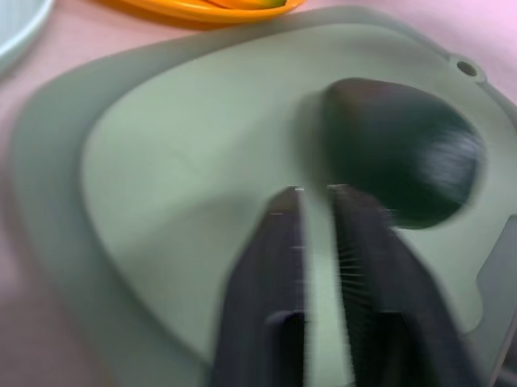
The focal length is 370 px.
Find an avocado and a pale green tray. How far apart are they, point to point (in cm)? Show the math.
Avocado: pixel (403, 160), depth ~ 14.4 cm
Pale green tray: pixel (172, 155), depth ~ 15.0 cm
Difference in the image plane ~ 9.3 cm
Depth difference = 15.0 - 14.4 = 0.6 cm
Distance = sqrt(difference in the image plane**2 + depth difference**2) = sqrt(9.3**2 + 0.6**2) = 9.3 cm
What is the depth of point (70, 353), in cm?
10.2
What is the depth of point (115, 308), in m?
0.109
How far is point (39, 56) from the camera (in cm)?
16.3
